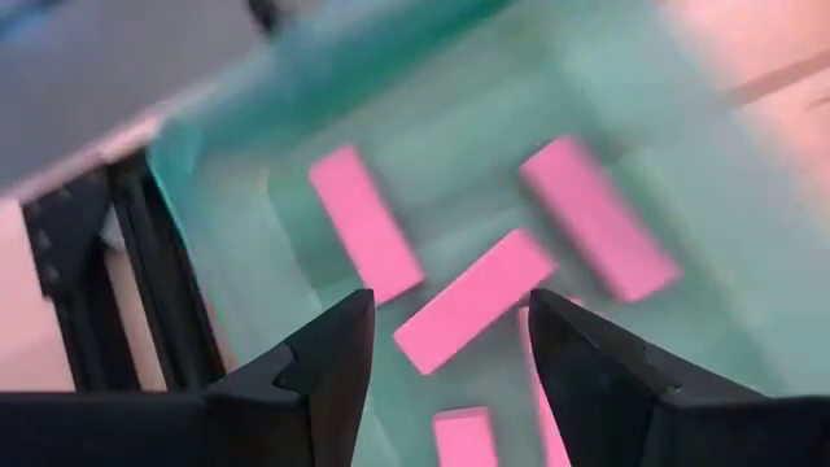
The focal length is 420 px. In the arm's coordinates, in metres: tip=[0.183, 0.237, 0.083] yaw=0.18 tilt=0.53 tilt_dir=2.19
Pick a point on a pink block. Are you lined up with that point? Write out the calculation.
Pink block: pixel (514, 266)
Spot straight below the gripper: (485, 302)
Gap right in the picture ≈ 0.013 m
Gap up in the picture ≈ 0.016 m
Picture right, in the arm's axes = (cos(yaw), sin(yaw)) = (cos(0.18), sin(0.18)) = (0.984, 0.179)
Picture up, in the arm's axes = (-sin(yaw), cos(yaw)) = (-0.179, 0.984)
Move = gap right × picture right + gap up × picture up = 0.013 × (0.984, 0.179) + 0.016 × (-0.179, 0.984) = (0.010, 0.018) m
Target = tip + move = (0.183, 0.237) + (0.010, 0.018) = (0.193, 0.255) m
Length of the move = √(0.010² + 0.018²) = 0.021 m
Lined up (within 0.02 m)? 0.021 ≥ 0.02, so no
